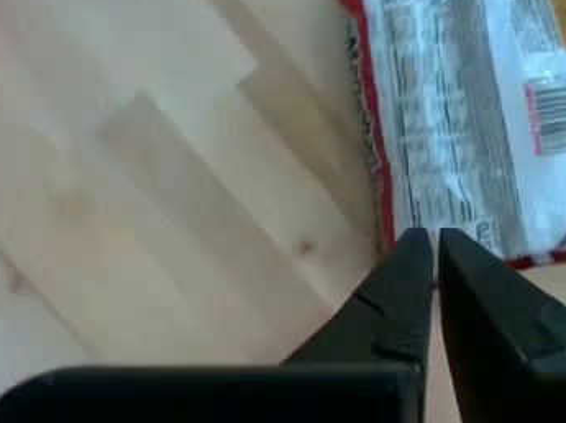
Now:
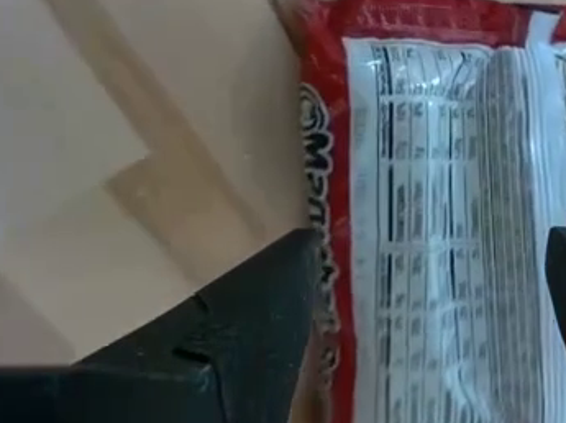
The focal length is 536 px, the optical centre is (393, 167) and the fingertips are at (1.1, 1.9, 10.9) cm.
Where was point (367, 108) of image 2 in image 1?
[377, 15]
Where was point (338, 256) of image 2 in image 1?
[372, 112]
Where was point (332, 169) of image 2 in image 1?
[361, 56]
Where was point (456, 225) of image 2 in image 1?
[447, 84]
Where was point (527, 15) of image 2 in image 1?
out of view
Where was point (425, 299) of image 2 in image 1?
[425, 127]
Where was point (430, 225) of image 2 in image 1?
[422, 80]
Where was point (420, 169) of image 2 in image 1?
[413, 46]
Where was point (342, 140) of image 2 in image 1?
[364, 36]
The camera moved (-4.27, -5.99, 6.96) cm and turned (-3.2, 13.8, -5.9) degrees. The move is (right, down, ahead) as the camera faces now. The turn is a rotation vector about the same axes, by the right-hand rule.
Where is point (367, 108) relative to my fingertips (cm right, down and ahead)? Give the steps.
Match in image 1: (377, 15)
Lens distortion: small
Without the rotation = (377, 15) rotated by (3.2, -13.8, 5.9) degrees = (261, -32)
Parallax in y = -32 - 108 = -140 px
Pixels from centre = -32 - 167 = -199 px
Depth = (focal length * move down - pixels from centre * move ahead) / parallax = (536 * (-5.99) - (-199) * 6.96) / (-140) = (-3210.64 - (-1385.04)) / (-140) = -1825.6 / (-140) = 13.0 cm
Right of the camera = (x - centre x) * depth / focal length = (367 - 393) * 13.0 / 536 = -0.6 cm
Down from the camera = (y - centre y) * depth / focal length = (108 - 167) * 13.0 / 536 = -1.4 cm
Offset = (right, down, depth) - fingertips = (-0.6, -1.4, 13.0) - (1.1, 1.9, 10.9) = (-1.7, -3.3, 2.1) cm
Between the fingers? no
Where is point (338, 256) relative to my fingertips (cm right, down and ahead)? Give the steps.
Match in image 1: (372, 112)
Lens distortion: small
Without the rotation = (372, 112) rotated by (3.2, -13.8, 5.9) degrees = (246, 70)
Parallax in y = 70 - 256 = -186 px
Pixels from centre = 70 - 167 = -97 px
Depth = (focal length * move down - pixels from centre * move ahead) / parallax = (536 * (-5.99) - (-97) * 6.96) / (-186) = (-3210.64 - (-675.12)) / (-186) = -2535.52 / (-186) = 13.6 cm
Right of the camera = (x - centre x) * depth / focal length = (338 - 393) * 13.6 / 536 = -1.4 cm
Down from the camera = (y - centre y) * depth / focal length = (256 - 167) * 13.6 / 536 = 2.3 cm
Offset = (right, down, depth) - fingertips = (-1.4, 2.3, 13.6) - (1.1, 1.9, 10.9) = (-2.5, 0.4, 2.7) cm
Between the fingers? no
